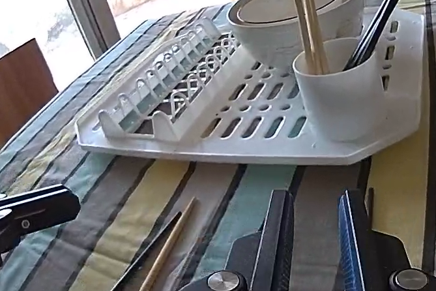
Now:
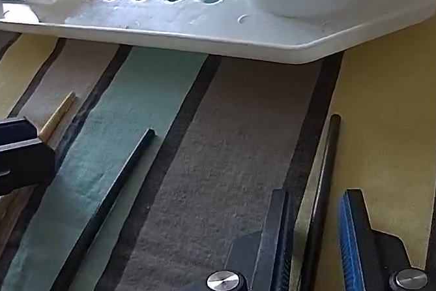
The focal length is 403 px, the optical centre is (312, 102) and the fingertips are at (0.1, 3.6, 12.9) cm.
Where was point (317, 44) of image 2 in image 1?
[357, 153]
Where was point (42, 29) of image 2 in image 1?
[173, 156]
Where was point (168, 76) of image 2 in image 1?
[274, 180]
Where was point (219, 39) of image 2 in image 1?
[302, 156]
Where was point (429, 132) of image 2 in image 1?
[420, 190]
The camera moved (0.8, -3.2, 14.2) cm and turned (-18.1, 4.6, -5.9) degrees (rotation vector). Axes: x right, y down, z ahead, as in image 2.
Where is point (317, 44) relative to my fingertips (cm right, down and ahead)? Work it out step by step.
Same point in image 1: (357, 153)
Lens distortion: too large to triangulate
Estimated depth ≈ 15.0 cm
Right of the camera = (x - centre x) * depth / focal length = (317 - 312) * 15.0 / 403 = 0.2 cm
Down from the camera = (y - centre y) * depth / focal length = (44 - 102) * 15.0 / 403 = -2.2 cm
Offset = (right, down, depth) - fingertips = (0.2, -2.2, 15.0) - (0.1, 3.6, 12.9) = (0.1, -5.8, 2.1) cm
Would closing now pinch that exact spot? no
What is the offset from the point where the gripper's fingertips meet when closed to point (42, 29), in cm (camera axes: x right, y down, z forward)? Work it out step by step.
Same point in image 1: (173, 156)
Lens distortion: too large to triangulate
Estimated depth ≈ 18.8 cm
Right of the camera ≈ -15.3 cm
Down from the camera ≈ -4.2 cm
Offset = (right, down, depth) - fingertips = (-15.3, -4.2, 18.8) - (0.1, 3.6, 12.9) = (-15.4, -7.8, 5.9) cm
Would closing now pinch that exact spot? no
